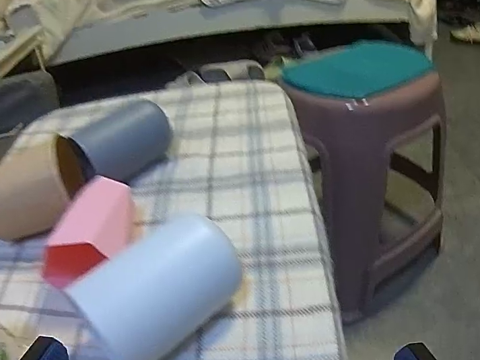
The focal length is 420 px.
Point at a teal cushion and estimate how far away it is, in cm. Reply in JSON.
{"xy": [365, 70], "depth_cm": 67.9}
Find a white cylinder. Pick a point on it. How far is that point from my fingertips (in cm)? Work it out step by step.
Where the fingertips would meet: at (235, 340), depth ≈ 12.9 cm
White cylinder: at (144, 301), depth ≈ 22.8 cm
Ahead = object depth − fingertip depth = 22.8 − 12.9 = 9.9 cm
Right of the fingertips ≈ -5.1 cm
Down from the fingertips ≈ 0.6 cm
Distance = √(ahead² + right² + down²) = √(9.9² + (-5.1)² + 0.6²) = 11.2 cm
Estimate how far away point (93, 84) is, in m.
1.994
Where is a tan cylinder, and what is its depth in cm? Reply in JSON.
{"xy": [21, 194], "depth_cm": 33.2}
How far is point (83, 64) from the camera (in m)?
1.972
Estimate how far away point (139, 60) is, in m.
2.017
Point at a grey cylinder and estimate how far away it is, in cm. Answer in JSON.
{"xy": [129, 139], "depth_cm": 39.6}
